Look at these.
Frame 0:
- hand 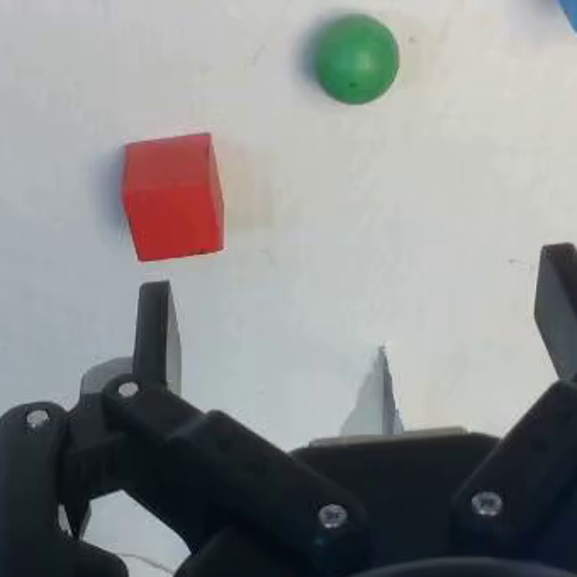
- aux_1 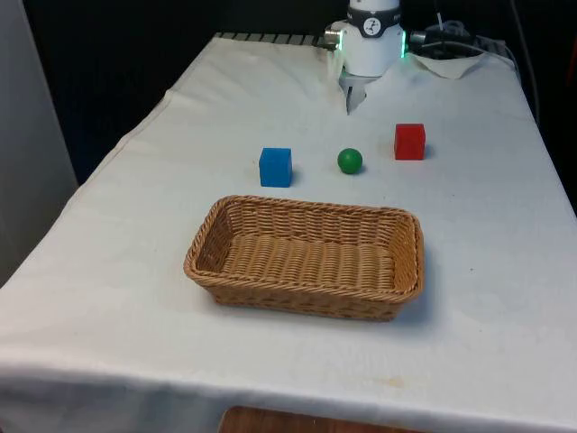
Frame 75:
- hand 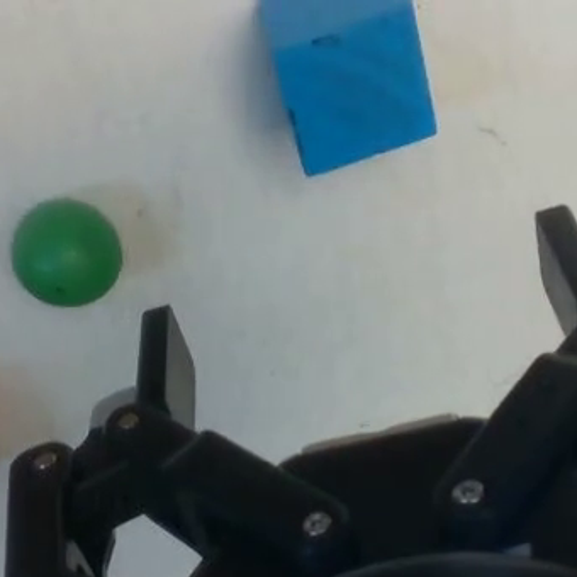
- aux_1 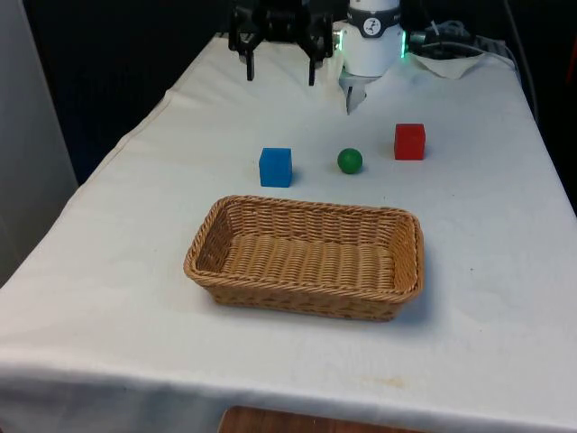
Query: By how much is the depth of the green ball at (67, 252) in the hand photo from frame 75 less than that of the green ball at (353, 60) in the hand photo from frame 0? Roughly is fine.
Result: 4 in
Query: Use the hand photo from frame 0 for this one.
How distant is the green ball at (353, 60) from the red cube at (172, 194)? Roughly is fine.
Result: 5 in
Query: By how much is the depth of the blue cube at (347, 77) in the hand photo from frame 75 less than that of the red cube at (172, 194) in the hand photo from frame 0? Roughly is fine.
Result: 8 in
